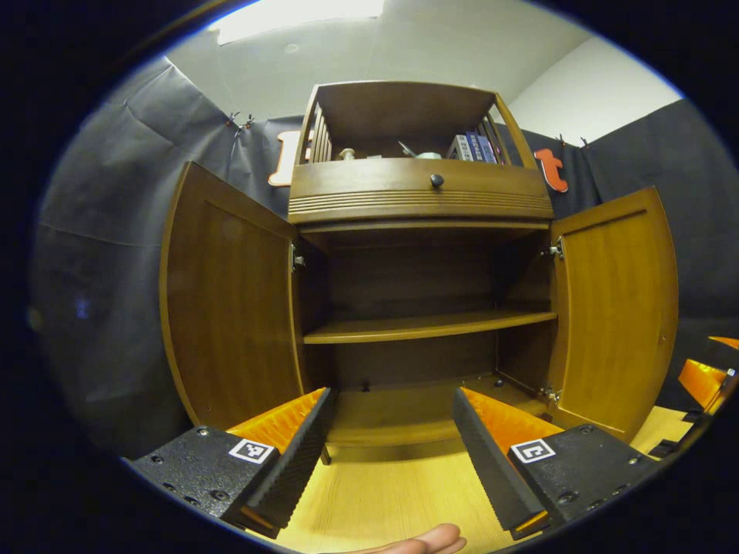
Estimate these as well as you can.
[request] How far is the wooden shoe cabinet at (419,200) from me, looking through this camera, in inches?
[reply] Roughly 17.0 inches
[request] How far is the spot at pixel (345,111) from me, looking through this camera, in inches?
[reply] Roughly 26.0 inches
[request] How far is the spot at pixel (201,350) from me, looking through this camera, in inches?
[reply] Roughly 7.4 inches
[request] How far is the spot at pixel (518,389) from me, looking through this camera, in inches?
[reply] Roughly 22.3 inches
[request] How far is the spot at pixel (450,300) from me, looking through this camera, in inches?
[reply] Roughly 31.1 inches
